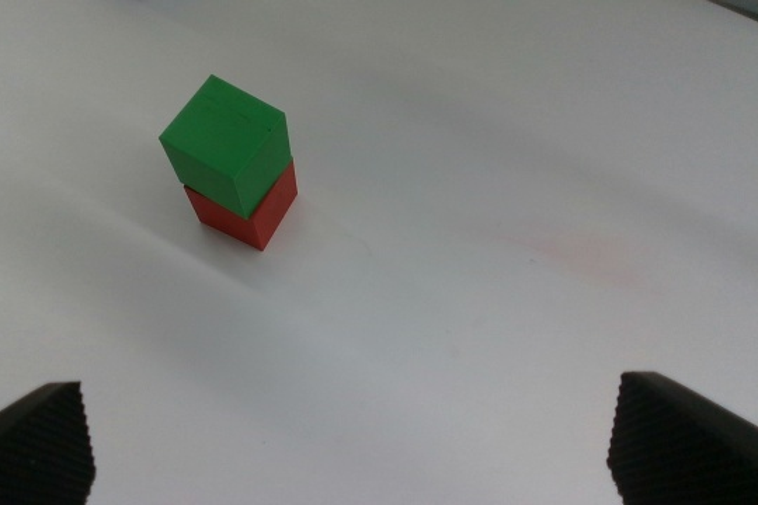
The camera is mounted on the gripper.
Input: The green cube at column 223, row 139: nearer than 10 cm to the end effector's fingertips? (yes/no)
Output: no
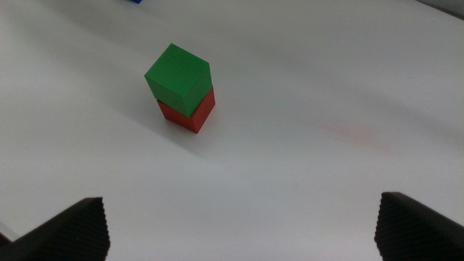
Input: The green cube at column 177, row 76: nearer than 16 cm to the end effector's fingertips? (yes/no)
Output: no
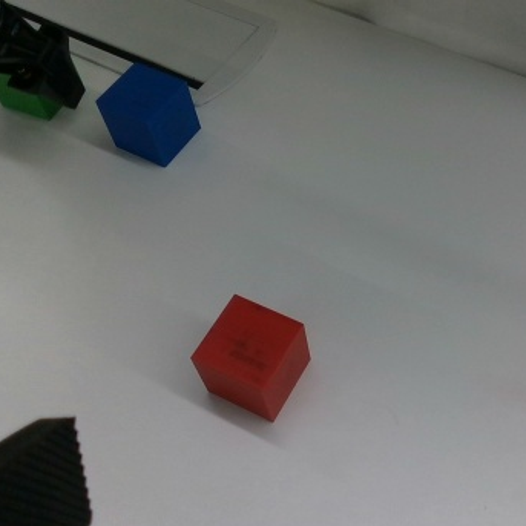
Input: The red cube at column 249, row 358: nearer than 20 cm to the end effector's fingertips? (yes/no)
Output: no
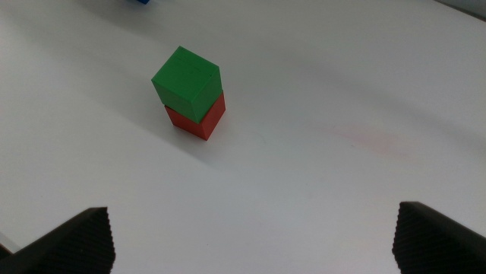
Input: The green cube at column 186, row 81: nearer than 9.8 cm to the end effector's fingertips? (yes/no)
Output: no
